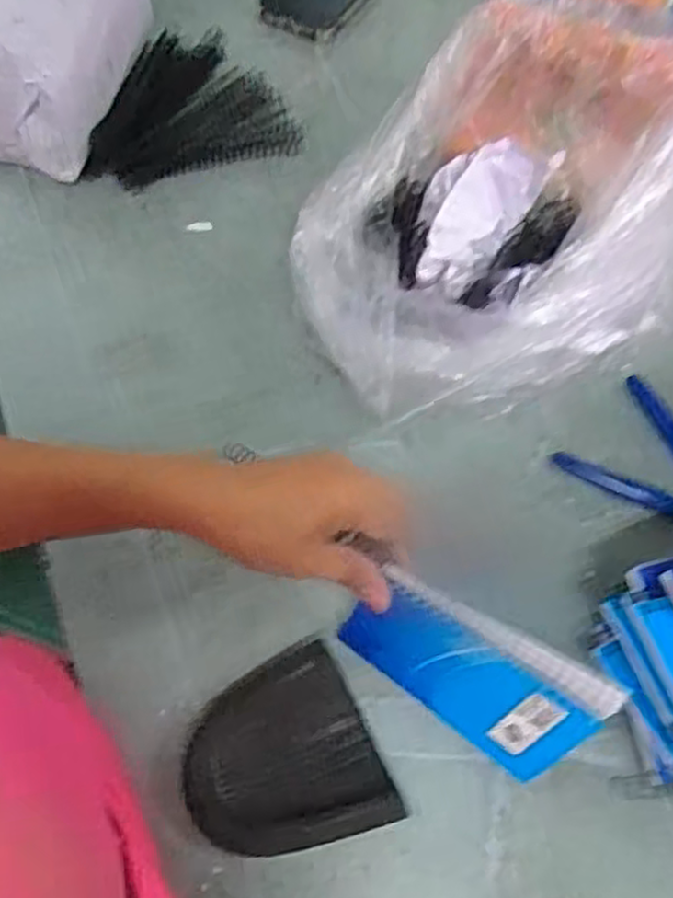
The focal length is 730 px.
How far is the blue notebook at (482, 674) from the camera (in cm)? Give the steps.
Edges: (386, 566), (599, 730)
Real span ≈ 14.6 cm
Span in pixels = √((599 - 386)² + (730 - 566)²) = 269 px
Distance from the camera = focal length × real span / span in pixels = 730 × 14.6 / 269 = 39.6 cm
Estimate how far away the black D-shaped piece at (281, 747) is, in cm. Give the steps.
Edges: (268, 659), (351, 837)
Real span ≈ 10.8 cm
Span in pixels = √((351 - 268)² + (837 - 659)²) = 196 px
Distance from the camera = focal length × real span / span in pixels = 730 × 10.8 / 196 = 40.2 cm
